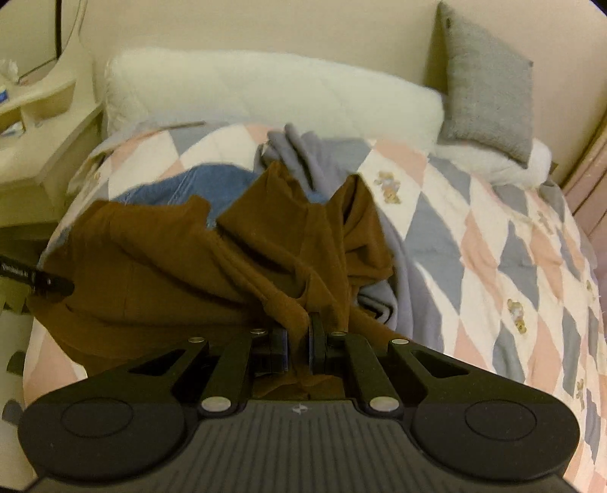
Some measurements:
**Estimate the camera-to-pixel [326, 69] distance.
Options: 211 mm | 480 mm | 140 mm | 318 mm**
480 mm

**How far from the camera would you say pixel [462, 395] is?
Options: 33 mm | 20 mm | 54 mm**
54 mm

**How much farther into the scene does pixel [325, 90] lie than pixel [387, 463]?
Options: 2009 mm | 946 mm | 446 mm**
446 mm

